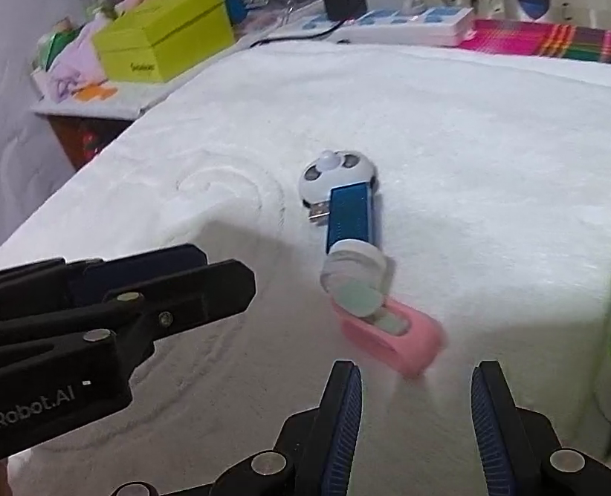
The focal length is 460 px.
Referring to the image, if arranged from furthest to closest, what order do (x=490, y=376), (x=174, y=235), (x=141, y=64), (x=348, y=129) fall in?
(x=141, y=64)
(x=348, y=129)
(x=174, y=235)
(x=490, y=376)

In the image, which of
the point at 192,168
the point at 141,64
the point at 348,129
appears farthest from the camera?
the point at 141,64

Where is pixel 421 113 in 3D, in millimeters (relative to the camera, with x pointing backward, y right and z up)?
(-312, 80, 98)

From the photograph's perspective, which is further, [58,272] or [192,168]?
[192,168]

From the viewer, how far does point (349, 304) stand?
184mm

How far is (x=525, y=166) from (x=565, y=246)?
0.067 m

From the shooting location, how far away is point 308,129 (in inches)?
13.34

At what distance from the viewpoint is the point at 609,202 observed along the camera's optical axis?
0.200m

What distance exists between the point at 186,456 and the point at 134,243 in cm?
16.9

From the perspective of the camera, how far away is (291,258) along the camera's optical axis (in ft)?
0.801

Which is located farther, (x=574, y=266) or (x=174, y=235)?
(x=174, y=235)

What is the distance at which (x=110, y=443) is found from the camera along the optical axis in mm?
193

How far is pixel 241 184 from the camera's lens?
31.3cm

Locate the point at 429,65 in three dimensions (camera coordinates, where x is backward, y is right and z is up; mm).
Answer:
(-362, 101, 159)

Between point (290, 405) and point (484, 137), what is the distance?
0.660 feet

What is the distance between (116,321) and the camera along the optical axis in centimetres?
11.6

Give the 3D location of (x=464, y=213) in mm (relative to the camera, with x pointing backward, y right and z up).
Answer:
(-228, 82, 18)

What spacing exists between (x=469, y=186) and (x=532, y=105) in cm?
9.9

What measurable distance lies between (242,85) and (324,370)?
1.139 feet

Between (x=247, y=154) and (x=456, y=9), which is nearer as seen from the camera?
(x=247, y=154)

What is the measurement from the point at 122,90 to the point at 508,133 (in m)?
0.646

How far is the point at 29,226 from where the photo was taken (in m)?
0.403

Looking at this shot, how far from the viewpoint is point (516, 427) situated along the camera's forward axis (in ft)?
0.263
